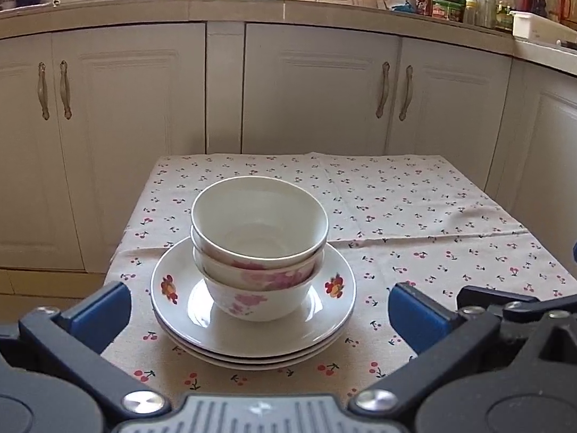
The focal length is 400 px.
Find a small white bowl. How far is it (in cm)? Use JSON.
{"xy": [251, 222], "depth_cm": 35.6}
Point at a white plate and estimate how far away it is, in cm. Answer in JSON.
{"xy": [183, 304], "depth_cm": 35.0}
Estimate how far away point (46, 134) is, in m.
0.893
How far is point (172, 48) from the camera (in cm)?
84.7
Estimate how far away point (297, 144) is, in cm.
98.7
